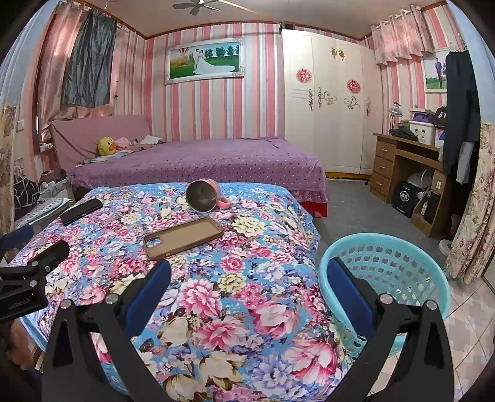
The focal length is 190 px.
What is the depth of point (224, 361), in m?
0.143
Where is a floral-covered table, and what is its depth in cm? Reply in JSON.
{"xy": [235, 309], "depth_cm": 20.6}
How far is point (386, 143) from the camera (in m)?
1.632
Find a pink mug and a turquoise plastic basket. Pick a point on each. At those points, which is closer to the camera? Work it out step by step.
Pink mug: at (204, 195), depth ≈ 47.0 cm
Turquoise plastic basket: at (392, 275), depth ≈ 30.0 cm
Compare the depths: 30.0 < 47.0
Closer: turquoise plastic basket
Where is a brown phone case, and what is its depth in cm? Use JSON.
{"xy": [183, 237], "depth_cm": 34.1}
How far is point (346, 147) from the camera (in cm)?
237.4
